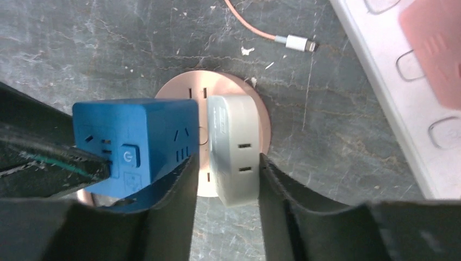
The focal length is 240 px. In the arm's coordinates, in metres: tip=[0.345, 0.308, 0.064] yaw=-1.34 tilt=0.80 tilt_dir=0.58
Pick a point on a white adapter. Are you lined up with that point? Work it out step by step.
White adapter: at (232, 111)
Where the gripper would land if lowered vertically: (226, 157)
Gap right in the picture: about 0.009 m
Gap up in the picture: about 0.031 m
Picture right, in the arm's axes = (cos(yaw), sin(yaw)) = (cos(-1.34), sin(-1.34)) = (0.229, -0.973)
Picture up, in the arm's axes = (-sin(yaw), cos(yaw)) = (0.973, 0.229)
Move = gap right * picture right + gap up * picture up = 0.009 * (0.229, -0.973) + 0.031 * (0.973, 0.229) = (0.032, -0.002) m
New position = tip + move = (0.345, 0.308) + (0.032, -0.002) = (0.377, 0.306) m
Length of the move = sqrt(0.032^2 + (-0.002)^2) = 0.032 m
Lined up (within 0.02 m)? 0.032 >= 0.02, so no
